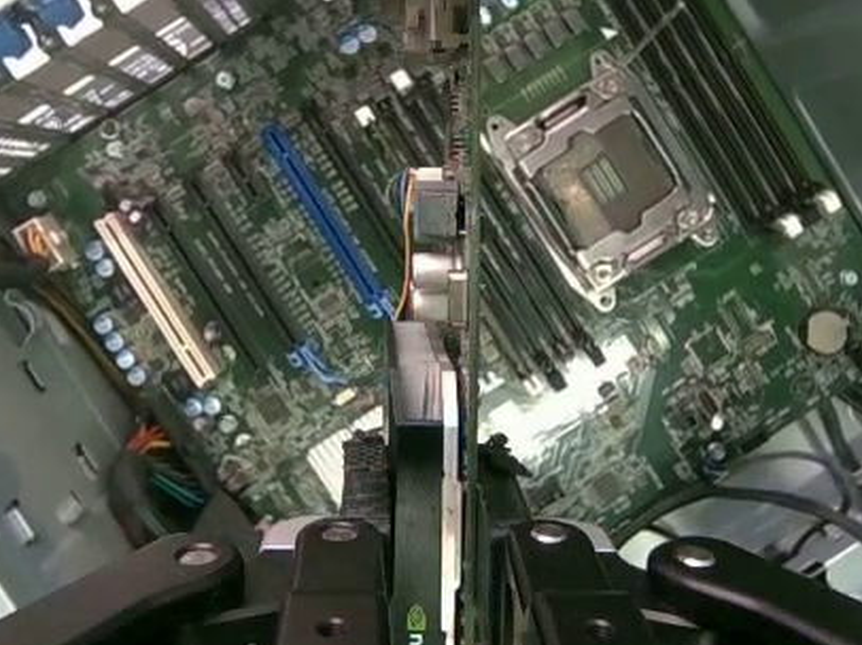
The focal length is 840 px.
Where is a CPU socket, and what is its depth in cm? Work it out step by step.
Position in the image: (606, 181)
Endpoints: (557, 102), (652, 258)
Apparent size = sqrt((652 - 557)**2 + (258 - 102)**2) = 183 px
Actual size ~ 8.3 cm
Distance from the camera = focal length * actual size / apparent size = 840 * 8.3 / 183 = 38.1 cm
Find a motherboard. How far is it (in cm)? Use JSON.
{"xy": [684, 287], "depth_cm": 38.2}
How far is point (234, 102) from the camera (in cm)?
37.7
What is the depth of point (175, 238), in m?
0.37
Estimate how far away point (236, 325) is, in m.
0.38
